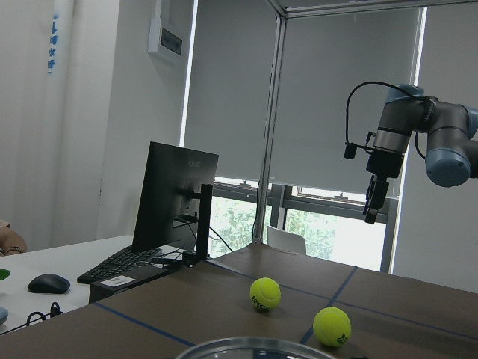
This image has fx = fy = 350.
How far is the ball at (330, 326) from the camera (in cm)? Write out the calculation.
Real size: about 6.8 cm
Endpoints: (313, 326), (350, 326)
Size in pixels = 350 - 313 = 37 px
Depth = focal length * real size / size in pixels = 350 * 6.8 / 37 = 64.3 cm
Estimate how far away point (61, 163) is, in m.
2.256
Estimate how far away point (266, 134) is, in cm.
134.3
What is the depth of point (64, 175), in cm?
224.5
